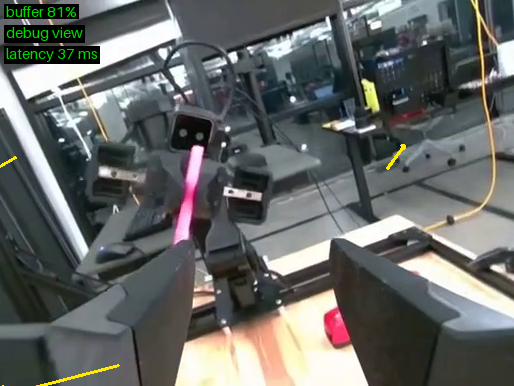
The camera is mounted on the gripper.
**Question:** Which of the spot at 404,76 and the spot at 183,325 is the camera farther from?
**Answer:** The spot at 404,76.

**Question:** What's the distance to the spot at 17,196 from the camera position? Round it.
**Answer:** Approximately 2.7 m.

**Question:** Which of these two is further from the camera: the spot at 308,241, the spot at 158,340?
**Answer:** The spot at 308,241.

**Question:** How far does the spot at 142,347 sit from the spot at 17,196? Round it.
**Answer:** Approximately 3.3 m.

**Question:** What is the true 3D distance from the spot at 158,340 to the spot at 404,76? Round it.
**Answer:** Approximately 2.4 m.

